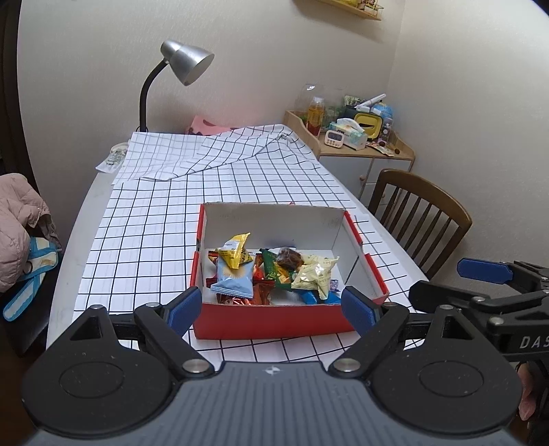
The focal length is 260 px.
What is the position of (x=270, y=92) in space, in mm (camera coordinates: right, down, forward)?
(-8, -616, 1059)

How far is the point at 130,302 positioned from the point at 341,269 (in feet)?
1.346

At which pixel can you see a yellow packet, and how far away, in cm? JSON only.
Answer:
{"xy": [237, 254], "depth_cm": 37.2}

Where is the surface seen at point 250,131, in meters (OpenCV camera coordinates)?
(-0.086, -0.390, 0.993)

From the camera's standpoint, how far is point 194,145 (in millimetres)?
885

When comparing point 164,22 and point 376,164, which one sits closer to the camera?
point 164,22

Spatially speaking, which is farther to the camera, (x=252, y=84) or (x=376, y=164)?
(x=376, y=164)

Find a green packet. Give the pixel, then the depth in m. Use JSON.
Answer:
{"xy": [274, 270], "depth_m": 0.434}

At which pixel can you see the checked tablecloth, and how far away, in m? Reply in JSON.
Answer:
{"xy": [154, 240], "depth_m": 0.514}

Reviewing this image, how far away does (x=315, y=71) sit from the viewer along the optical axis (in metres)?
1.052

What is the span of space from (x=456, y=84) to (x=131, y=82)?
1.419 m

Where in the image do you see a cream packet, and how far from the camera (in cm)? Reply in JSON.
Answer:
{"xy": [316, 276], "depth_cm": 40.8}

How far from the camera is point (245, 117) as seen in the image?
110.4 centimetres

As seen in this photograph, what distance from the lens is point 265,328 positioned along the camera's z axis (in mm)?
350

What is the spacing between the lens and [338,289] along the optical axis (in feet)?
1.578

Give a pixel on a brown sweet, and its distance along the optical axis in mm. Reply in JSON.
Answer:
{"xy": [290, 257], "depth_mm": 445}

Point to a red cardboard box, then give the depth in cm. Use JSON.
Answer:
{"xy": [274, 320], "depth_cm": 33.5}

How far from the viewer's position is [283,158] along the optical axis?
910mm

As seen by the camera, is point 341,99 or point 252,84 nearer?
point 252,84

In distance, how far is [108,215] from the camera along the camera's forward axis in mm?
548

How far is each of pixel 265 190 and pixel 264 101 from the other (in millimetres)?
586

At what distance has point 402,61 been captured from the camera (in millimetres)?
1057

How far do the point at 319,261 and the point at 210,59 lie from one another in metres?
0.721
